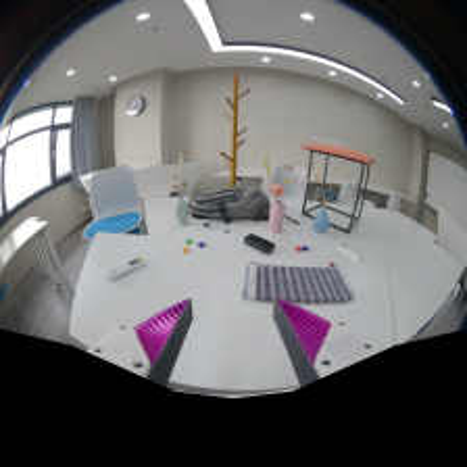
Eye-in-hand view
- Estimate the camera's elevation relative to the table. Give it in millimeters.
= 399
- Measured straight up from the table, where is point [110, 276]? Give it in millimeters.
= 27
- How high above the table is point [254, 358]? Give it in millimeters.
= 0
